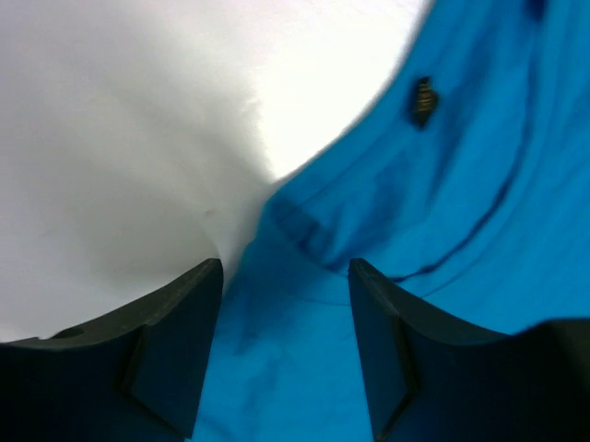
Q1. If you measured straight from the small dark tag at pixel (424, 99) to the shirt at pixel (286, 267) with a ruler, what would you get?
A1. Approx. 9.2 cm.

Q2. Longest visible extent of the small dark tag at pixel (424, 99)?
A2. Approx. 1.9 cm.

